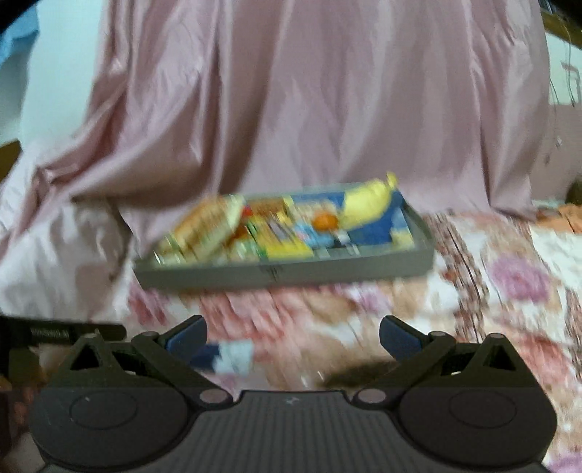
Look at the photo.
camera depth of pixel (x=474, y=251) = 30.0 centimetres.
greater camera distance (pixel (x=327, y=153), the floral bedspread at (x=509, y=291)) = Pixel (x=327, y=153).
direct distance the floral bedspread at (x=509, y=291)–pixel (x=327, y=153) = 41.1 centimetres.
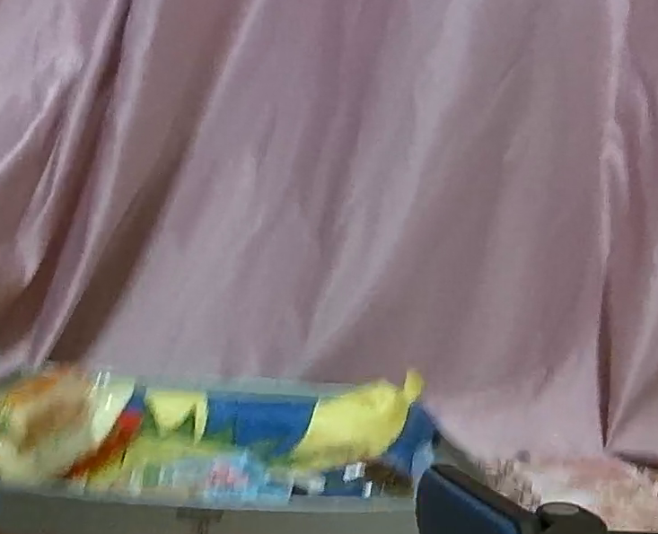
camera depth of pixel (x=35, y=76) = 56.5 centimetres.
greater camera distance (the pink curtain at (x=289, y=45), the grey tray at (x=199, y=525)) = The pink curtain.
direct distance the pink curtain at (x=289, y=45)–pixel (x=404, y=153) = 17.2 centimetres.
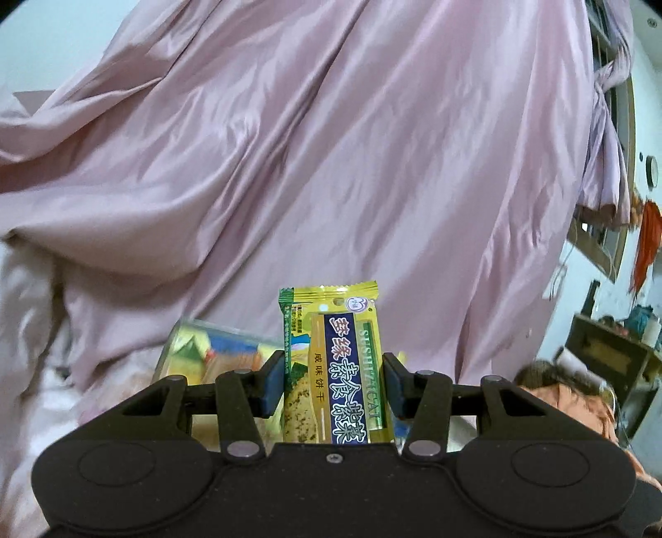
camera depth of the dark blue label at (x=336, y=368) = 13.8 centimetres.
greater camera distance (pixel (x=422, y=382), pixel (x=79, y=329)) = Pixel (x=79, y=329).
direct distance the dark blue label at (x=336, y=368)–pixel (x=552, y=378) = 96.6 centimetres.
